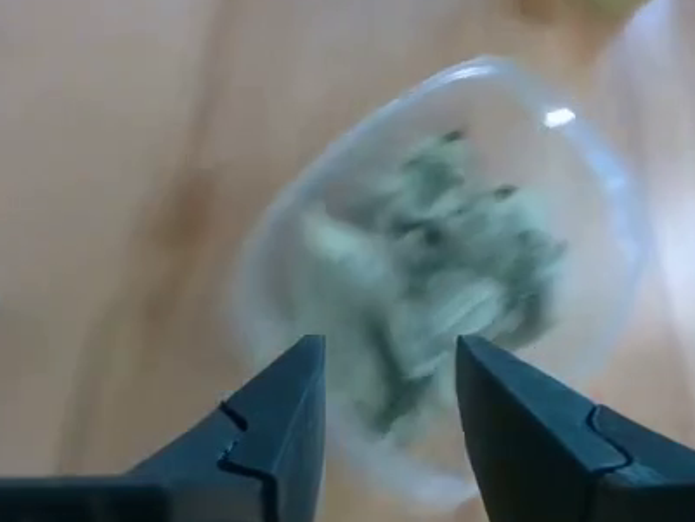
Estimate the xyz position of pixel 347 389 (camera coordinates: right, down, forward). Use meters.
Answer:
(0.000, 0.037, 0.161)

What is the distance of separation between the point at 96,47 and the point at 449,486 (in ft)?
0.601

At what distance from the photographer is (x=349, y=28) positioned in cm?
24.7

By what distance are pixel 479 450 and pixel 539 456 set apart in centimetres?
2.1

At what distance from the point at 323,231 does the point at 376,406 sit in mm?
53

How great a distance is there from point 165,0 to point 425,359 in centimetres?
16.8

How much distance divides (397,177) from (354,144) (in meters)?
0.036

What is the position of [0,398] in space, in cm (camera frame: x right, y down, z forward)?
(-9.1, 3.6, 14.8)

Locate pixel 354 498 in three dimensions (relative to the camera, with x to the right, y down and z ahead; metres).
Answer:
(0.002, 0.072, 0.170)

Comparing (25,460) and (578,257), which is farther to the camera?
(578,257)

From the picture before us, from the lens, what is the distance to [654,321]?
243 mm

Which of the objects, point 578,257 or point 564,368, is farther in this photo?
point 578,257

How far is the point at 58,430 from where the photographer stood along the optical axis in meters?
0.150

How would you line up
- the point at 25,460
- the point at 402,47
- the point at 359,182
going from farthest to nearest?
1. the point at 402,47
2. the point at 359,182
3. the point at 25,460

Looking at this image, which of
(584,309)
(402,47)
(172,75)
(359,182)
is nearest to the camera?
(359,182)

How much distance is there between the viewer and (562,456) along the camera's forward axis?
0.218 feet

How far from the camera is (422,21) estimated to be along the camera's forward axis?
266mm

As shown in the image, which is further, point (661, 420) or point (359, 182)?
point (661, 420)

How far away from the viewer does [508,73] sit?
8.00 inches

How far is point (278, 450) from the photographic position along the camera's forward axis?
0.063 meters

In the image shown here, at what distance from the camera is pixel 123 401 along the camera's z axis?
0.158 metres

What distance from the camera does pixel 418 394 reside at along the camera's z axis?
162 millimetres

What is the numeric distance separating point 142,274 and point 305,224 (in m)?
0.055
